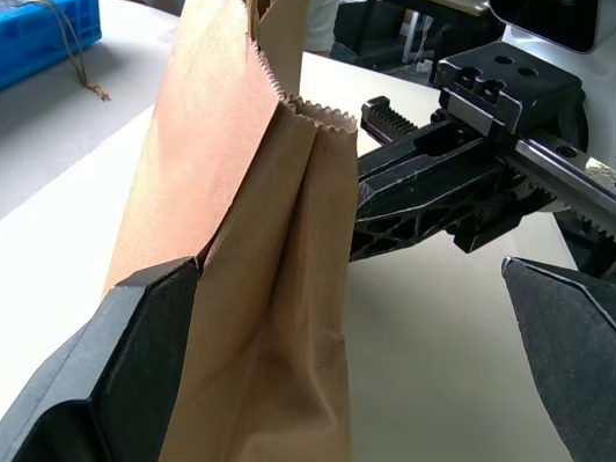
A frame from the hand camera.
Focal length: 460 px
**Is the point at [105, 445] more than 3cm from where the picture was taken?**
yes

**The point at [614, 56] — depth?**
Around 14.7cm.

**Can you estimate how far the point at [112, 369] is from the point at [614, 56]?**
Estimated: 17.0cm.

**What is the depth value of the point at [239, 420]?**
Estimated at 12.8cm.

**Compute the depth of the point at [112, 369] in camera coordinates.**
Approximately 6.2cm.

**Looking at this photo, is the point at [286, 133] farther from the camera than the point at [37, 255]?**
no

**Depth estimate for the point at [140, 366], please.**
I'd say 6.9cm.

